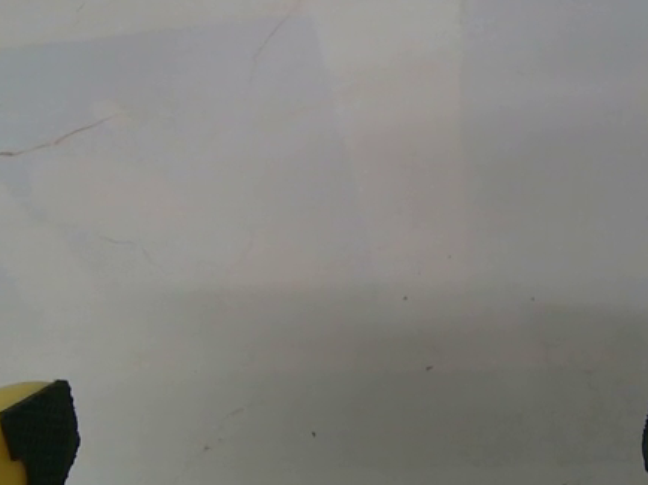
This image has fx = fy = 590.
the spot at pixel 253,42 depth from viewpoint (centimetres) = 26
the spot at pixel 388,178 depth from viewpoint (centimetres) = 20
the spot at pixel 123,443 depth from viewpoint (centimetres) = 17
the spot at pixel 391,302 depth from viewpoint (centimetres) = 17
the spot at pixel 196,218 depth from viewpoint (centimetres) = 21
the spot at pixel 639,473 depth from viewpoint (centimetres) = 14
